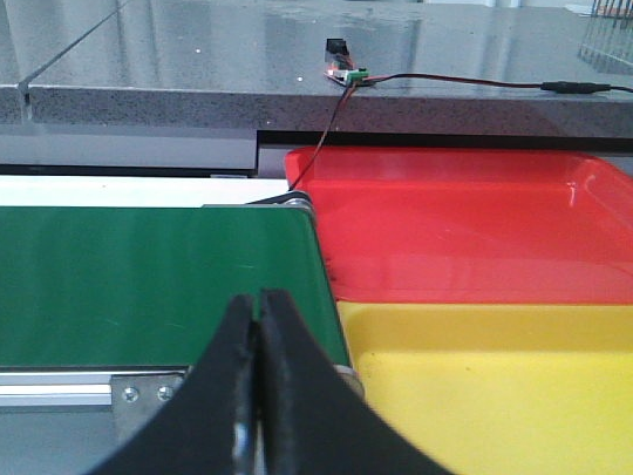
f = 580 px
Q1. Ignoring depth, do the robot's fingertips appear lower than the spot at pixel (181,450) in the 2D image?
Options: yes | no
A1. no

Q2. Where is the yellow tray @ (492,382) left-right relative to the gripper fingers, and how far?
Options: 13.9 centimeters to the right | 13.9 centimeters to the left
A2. 13.9 centimeters to the right

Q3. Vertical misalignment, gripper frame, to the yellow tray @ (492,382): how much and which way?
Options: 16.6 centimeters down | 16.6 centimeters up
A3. 16.6 centimeters down

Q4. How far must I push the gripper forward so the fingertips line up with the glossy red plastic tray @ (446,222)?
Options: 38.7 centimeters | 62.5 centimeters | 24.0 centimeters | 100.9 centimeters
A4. 38.7 centimeters

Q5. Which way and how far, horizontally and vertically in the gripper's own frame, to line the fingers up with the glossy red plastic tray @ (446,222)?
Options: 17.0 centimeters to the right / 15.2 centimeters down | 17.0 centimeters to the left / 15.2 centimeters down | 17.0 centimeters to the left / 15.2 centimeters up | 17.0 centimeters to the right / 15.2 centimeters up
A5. 17.0 centimeters to the right / 15.2 centimeters down

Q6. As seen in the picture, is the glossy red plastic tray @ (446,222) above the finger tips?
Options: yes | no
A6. yes

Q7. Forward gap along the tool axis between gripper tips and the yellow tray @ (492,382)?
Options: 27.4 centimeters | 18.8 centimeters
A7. 18.8 centimeters

